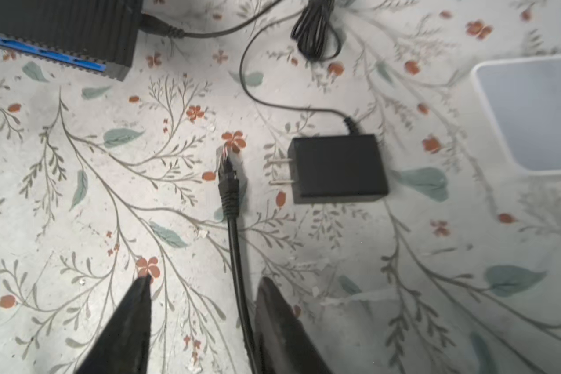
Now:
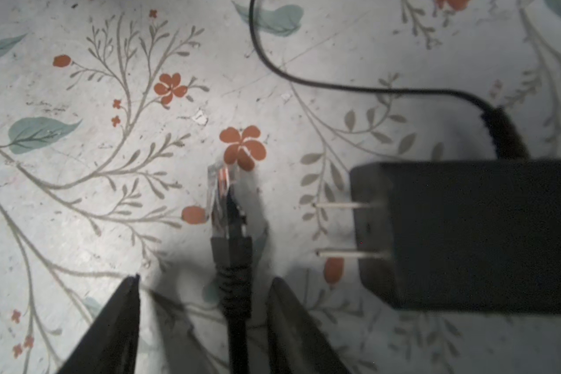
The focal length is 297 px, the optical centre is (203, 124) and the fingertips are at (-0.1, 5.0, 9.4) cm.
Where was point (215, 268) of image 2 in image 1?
[221, 199]
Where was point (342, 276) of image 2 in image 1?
[285, 202]
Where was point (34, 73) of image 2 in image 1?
[117, 105]
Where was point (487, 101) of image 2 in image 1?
[347, 114]
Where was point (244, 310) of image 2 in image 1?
[235, 212]
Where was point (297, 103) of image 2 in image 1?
[261, 119]
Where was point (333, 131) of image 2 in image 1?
[279, 132]
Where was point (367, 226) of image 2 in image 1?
[292, 171]
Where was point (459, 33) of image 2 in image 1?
[339, 86]
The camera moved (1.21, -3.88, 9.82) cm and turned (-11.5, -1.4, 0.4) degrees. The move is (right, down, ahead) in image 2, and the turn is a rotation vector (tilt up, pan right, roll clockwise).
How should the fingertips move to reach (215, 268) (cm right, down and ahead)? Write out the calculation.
Match in image 1: (221, 199)
Lens distortion: small
Corrected for the turn = (221, 199) rotated by (11.5, 1.4, -0.4) degrees = (228, 138)
Parallax in y = 138 - 268 = -130 px
Pixels from centre = 138 - 124 = 14 px
Depth = (focal length * move down - pixels from centre * move ahead) / parallax = (297 * (-3.88) - 14 * 9.82) / (-130) = (-1152.36 - 137.48) / (-130) = -1289.84 / (-130) = 9.9 cm
Right of the camera: about 0.4 cm
Down from the camera: about 4.5 cm
From the fingertips = (right, down, depth) - fingertips = (0.4, 4.5, 9.9) - (-0.1, 5.0, 9.4) = (0.5, -0.5, 0.5) cm
Would the fingertips close on that exact spot? maybe
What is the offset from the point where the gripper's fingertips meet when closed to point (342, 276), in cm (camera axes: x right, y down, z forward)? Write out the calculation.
Match in image 1: (285, 202)
Lens distortion: small
Corrected for the turn = (285, 202) rotated by (11.5, 1.4, -0.4) degrees = (291, 140)
Parallax in y = 140 - 276 = -136 px
Pixels from centre = 140 - 124 = 16 px
Depth = (focal length * move down - pixels from centre * move ahead) / parallax = (297 * (-3.88) - 16 * 9.82) / (-136) = (-1152.36 - 157.12) / (-136) = -1309.48 / (-136) = 9.6 cm
Right of the camera: about 4.5 cm
Down from the camera: about 4.6 cm
From the fingertips = (right, down, depth) - fingertips = (4.5, 4.6, 9.6) - (-0.1, 5.0, 9.4) = (4.6, -0.4, 0.2) cm
Would the fingertips close on that exact spot? maybe
